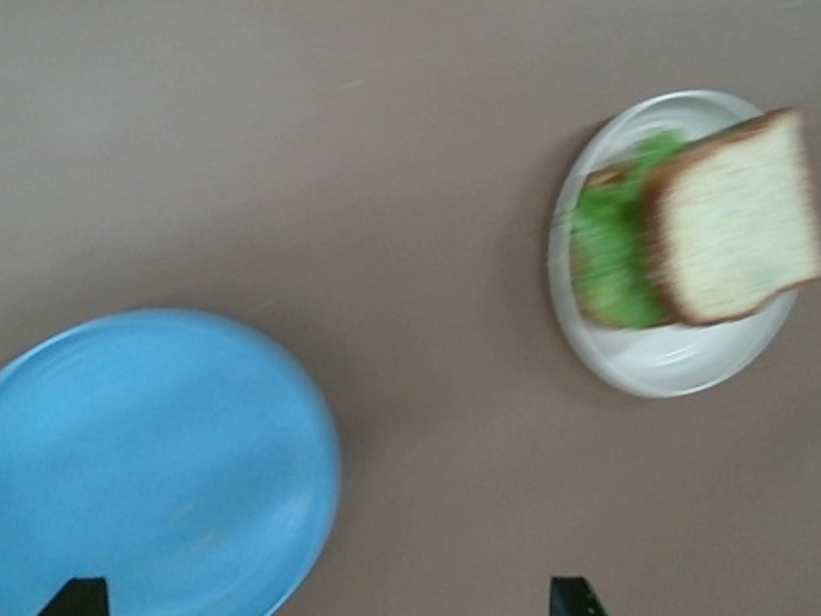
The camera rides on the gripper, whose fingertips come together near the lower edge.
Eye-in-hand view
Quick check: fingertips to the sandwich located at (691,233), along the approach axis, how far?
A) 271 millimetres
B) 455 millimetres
A
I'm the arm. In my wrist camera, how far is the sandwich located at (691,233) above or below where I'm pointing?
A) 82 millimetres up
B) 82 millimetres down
A
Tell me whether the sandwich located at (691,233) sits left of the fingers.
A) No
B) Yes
A
